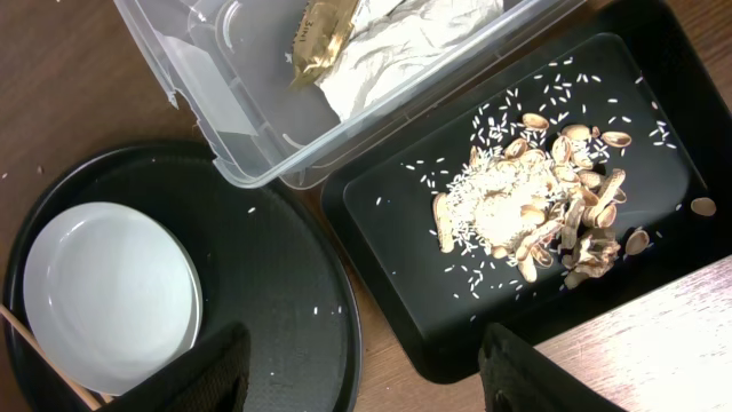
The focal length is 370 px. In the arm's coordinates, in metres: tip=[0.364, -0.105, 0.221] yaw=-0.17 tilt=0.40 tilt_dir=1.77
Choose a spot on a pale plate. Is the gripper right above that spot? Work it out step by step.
Pale plate: at (110, 279)
Going straight down, the gripper lands at: (403, 231)
Error right in the image ≈ -0.288 m
Error up in the image ≈ -0.055 m
Image right, in the arm's axes = (cos(yaw), sin(yaw)) = (cos(-0.17), sin(-0.17)) = (0.986, -0.169)
Image up, in the arm's axes = (-sin(yaw), cos(yaw)) = (0.169, 0.986)
Move = error right × image right + error up × image up = -0.288 × (0.986, -0.169) + (-0.055) × (0.169, 0.986) = (-0.293, -0.006) m
Goal = tip + move = (0.364, -0.105) + (-0.293, -0.006) = (0.071, -0.111) m
Length of the move = √((-0.293)² + (-0.006)²) = 0.293 m
Lined up (within 0.02 m)? 0.293 ≥ 0.02, so no
